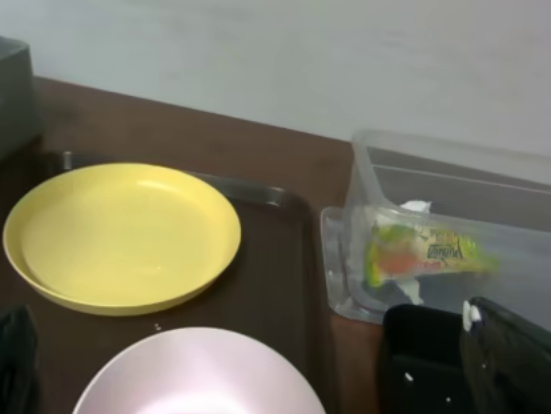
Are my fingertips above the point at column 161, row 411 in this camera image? Yes.
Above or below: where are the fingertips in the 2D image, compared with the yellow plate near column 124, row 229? In the 2D image, the fingertips are below the yellow plate near column 124, row 229.
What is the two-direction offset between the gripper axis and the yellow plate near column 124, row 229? The gripper should go 10.1 centimeters left and 12.2 centimeters down.
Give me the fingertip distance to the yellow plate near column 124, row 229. The yellow plate near column 124, row 229 is 29.4 centimeters away.
